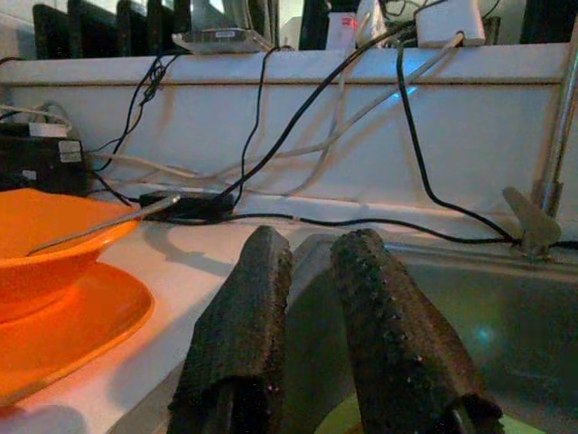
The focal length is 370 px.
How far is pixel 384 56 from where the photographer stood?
0.450m

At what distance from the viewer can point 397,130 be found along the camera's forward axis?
0.475 meters

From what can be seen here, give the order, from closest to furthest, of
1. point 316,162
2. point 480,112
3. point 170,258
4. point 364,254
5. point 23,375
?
point 364,254, point 23,375, point 170,258, point 480,112, point 316,162

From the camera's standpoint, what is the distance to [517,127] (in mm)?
439

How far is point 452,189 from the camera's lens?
0.476m

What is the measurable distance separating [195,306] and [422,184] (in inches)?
13.37

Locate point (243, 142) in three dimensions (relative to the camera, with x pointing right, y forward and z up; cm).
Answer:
(-6.7, 54.1, 10.4)

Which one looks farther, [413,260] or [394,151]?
[394,151]

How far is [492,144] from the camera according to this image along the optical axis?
450mm

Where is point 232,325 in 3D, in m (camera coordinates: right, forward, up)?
(-0.010, 0.063, -0.020)

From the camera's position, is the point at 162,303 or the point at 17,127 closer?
the point at 162,303

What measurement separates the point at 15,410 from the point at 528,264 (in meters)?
0.454

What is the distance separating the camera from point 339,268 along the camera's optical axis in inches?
3.70

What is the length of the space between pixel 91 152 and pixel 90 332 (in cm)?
48.7

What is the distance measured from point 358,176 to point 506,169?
0.183 m

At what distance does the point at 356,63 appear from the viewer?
46.1 cm

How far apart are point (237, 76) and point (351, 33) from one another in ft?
0.563

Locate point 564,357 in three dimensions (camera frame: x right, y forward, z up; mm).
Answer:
(294, 385, -154)

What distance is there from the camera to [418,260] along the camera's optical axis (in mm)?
413

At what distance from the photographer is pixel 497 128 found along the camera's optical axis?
0.445 metres

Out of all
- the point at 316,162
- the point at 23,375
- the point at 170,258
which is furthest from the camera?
the point at 316,162

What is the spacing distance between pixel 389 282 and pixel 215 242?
1.253 ft

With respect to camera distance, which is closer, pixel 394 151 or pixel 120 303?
pixel 120 303
